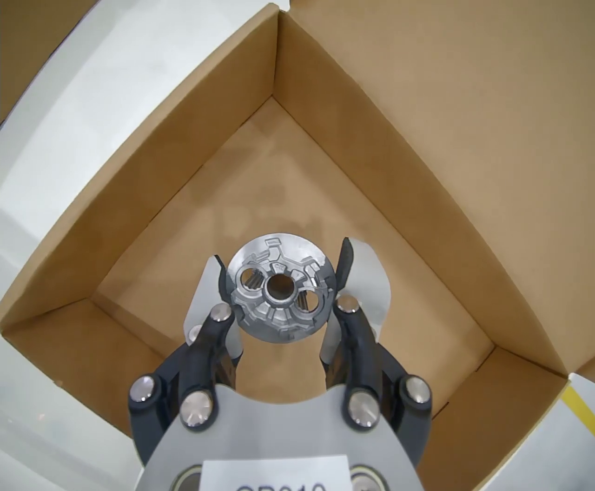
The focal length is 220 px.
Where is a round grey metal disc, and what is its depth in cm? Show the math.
Location: (281, 288)
Endpoints: (281, 233), (281, 342)
Span in the image = 342 - 233 = 109 px
Physical span: about 5.4 cm
Distance from the camera = focal length * physical span / span in the image = 220 * 5.4 / 109 = 10.9 cm
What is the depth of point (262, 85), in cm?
14.0
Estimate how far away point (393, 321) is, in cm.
19.0
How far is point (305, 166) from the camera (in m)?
0.171
